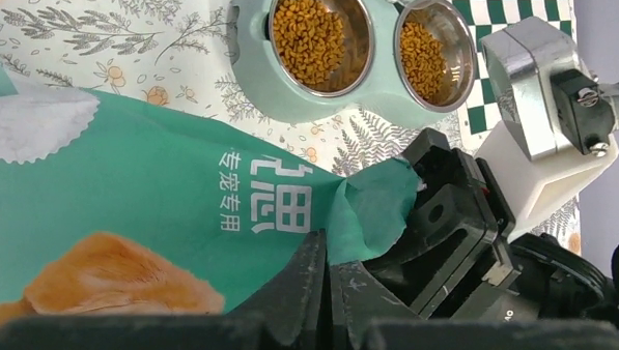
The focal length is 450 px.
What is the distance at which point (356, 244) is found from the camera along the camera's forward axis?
0.124m

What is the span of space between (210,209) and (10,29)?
0.966 ft

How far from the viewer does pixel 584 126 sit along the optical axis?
0.443 feet

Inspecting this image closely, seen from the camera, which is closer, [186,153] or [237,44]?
[186,153]

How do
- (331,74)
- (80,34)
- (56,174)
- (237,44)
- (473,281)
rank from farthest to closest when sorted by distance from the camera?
(331,74) > (237,44) > (80,34) > (56,174) > (473,281)

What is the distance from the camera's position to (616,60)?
0.727m

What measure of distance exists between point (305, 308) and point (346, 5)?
42.7 cm

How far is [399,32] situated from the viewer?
47.5 centimetres

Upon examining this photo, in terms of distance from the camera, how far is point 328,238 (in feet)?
0.428

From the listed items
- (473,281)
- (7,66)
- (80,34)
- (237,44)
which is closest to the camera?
(473,281)

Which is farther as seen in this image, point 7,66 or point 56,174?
point 7,66

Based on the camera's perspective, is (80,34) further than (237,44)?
No

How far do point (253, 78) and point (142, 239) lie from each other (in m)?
0.282

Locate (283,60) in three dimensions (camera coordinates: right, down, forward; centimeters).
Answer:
(-2.5, -11.1, 43.9)

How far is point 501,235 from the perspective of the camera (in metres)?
0.157

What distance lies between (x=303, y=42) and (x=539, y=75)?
0.334 metres

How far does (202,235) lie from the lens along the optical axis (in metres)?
0.165

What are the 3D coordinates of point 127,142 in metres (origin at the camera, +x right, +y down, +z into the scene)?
(-0.068, -0.012, 0.170)

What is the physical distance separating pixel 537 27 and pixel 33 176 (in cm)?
19.4

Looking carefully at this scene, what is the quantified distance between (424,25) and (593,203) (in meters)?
0.507

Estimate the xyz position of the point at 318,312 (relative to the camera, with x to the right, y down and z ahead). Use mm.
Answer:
(2, 26, 83)

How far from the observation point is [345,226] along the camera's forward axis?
0.430ft

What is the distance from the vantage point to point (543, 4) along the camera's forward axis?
70.1 cm
